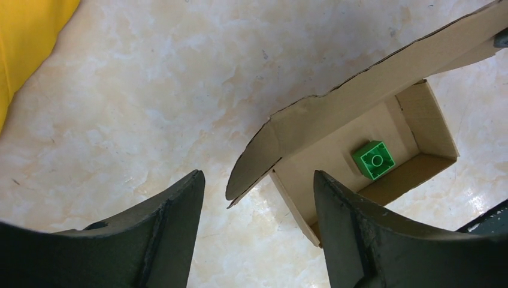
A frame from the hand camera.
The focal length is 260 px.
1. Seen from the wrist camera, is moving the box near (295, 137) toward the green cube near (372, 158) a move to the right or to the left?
Right
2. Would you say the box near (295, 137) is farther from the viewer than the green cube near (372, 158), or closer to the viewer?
Closer
